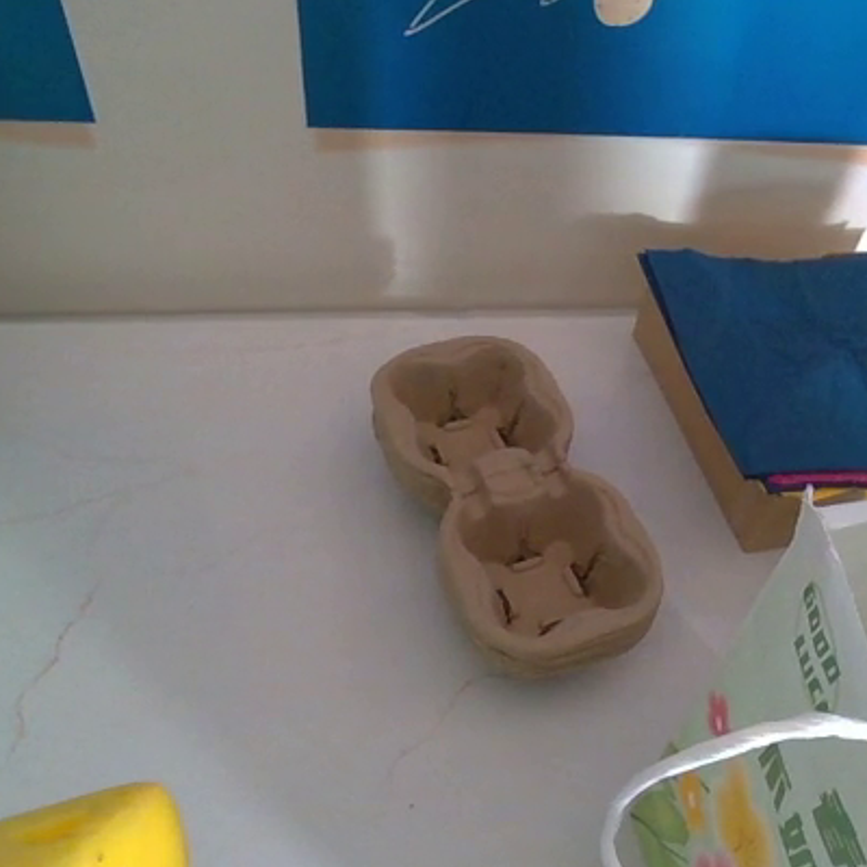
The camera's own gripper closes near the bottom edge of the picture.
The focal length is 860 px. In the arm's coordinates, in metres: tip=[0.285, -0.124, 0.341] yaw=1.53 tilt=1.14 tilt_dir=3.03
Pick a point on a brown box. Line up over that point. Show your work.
Brown box: at (759, 514)
Where the gripper would land: below the picture
Offset right in the picture ≈ 0.175 m
Offset up in the picture ≈ 0.288 m
Picture right, in the arm's axes = (cos(yaw), sin(yaw)) = (cos(1.53), sin(1.53)) = (0.041, 0.999)
Picture up, in the arm's axes = (-sin(yaw), cos(yaw)) = (-0.999, 0.041)
Move = offset right · picture right + offset up · picture up = 0.175 · (0.041, 0.999) + 0.288 · (-0.999, 0.041) = (-0.281, 0.187) m
New position = tip + move = (0.285, -0.124) + (-0.281, 0.187) = (0.004, 0.063) m
Length of the move = √((-0.281)² + 0.187²) = 0.338 m
Lined up before the move (within 0.02 m)? 0.338 ≥ 0.02, so no
